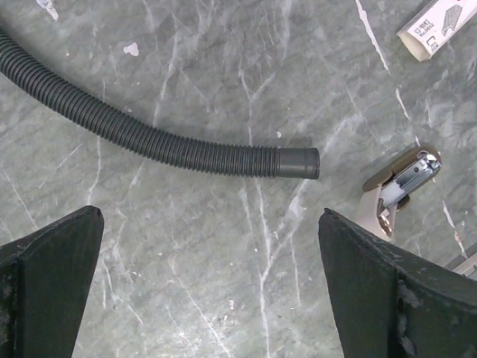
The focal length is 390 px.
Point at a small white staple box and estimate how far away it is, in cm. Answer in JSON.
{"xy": [439, 21], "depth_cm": 28.9}
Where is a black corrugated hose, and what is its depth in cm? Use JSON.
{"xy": [115, 122], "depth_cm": 29.6}
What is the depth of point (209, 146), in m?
0.298
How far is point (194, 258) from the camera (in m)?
0.322
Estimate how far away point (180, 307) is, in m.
0.324
